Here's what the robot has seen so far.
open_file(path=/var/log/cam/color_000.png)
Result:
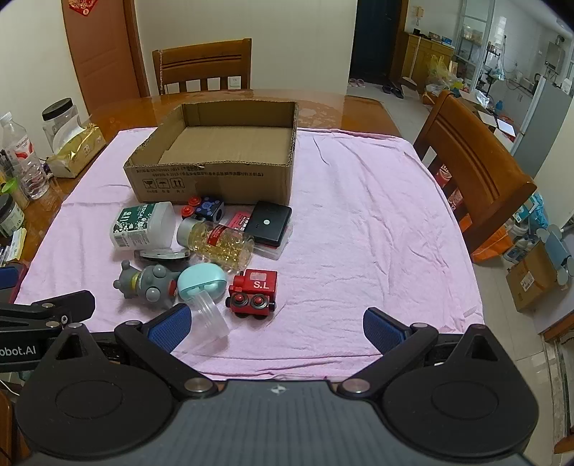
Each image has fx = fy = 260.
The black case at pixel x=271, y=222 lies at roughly 35 cm from the camera.
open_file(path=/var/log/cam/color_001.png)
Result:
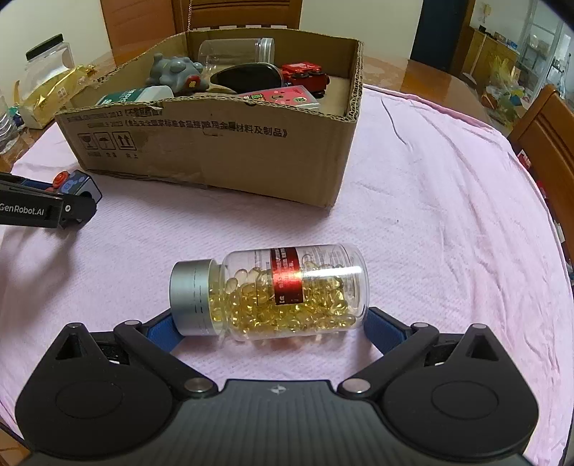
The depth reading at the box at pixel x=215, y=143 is 16 cm.
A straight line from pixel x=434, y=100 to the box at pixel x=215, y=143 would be 37 cm long.
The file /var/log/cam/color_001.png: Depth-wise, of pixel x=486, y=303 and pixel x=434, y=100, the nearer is pixel x=486, y=303.
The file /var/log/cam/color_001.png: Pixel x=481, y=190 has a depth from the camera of 21 cm.
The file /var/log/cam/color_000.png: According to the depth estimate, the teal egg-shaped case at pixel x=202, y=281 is 29 cm from the camera.
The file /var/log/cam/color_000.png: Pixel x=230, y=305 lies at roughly 28 cm from the camera.
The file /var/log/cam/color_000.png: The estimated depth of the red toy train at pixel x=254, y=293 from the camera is 28 cm.
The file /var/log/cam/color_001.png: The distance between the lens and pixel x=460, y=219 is 19 cm.
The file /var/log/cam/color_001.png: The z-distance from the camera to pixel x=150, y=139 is 16 cm.
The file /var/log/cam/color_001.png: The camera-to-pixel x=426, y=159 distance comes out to 23 cm.
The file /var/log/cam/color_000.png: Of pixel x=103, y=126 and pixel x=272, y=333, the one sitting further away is pixel x=103, y=126.
